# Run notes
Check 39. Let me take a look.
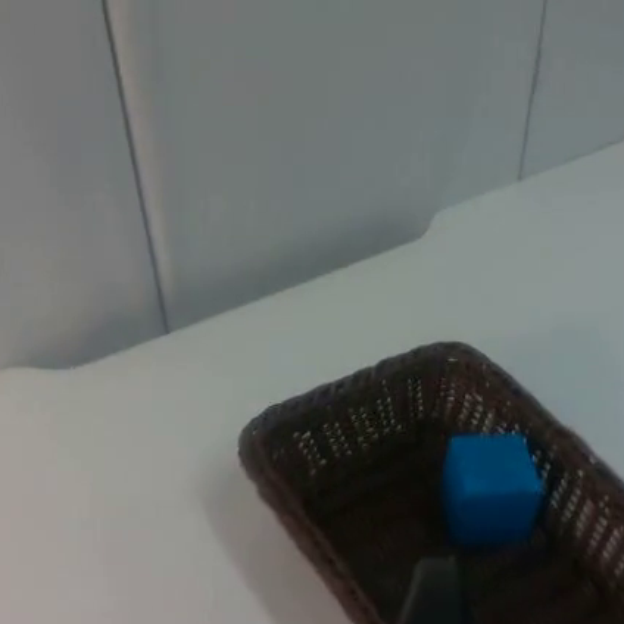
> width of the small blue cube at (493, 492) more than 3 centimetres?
Yes.
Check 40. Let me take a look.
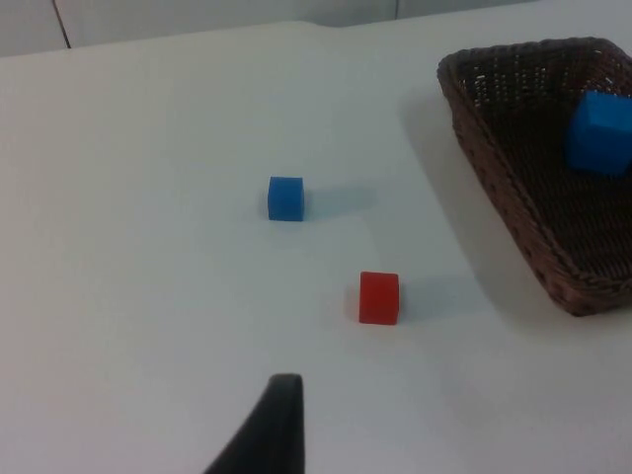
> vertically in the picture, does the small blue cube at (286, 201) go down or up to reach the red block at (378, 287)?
Down.
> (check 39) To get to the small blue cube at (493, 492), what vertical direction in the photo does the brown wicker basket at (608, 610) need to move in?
Up.
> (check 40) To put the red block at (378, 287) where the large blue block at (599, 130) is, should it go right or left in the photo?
Right.
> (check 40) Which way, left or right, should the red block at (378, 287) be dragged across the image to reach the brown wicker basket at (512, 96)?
Right.
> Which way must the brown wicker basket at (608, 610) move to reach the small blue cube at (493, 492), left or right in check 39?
Left.
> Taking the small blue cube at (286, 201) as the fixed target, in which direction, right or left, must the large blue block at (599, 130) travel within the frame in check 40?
Left.
